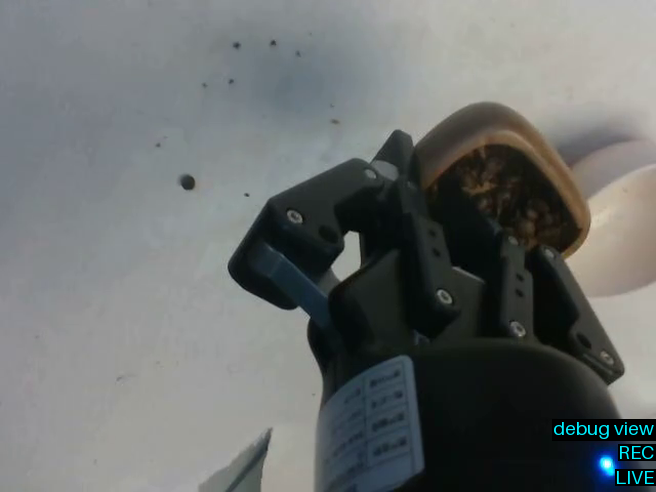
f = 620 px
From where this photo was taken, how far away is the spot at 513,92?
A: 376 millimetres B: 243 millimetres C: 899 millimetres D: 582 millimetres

A

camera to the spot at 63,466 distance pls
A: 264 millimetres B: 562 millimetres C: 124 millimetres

B

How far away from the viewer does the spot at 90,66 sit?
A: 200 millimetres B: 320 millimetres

B

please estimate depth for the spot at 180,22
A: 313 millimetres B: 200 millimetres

A

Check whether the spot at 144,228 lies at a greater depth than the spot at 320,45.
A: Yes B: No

A

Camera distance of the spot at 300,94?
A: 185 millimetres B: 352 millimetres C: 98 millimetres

B

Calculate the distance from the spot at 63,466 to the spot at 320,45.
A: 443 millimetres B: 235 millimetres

A

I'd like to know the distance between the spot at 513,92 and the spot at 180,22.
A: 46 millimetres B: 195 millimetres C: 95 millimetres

B

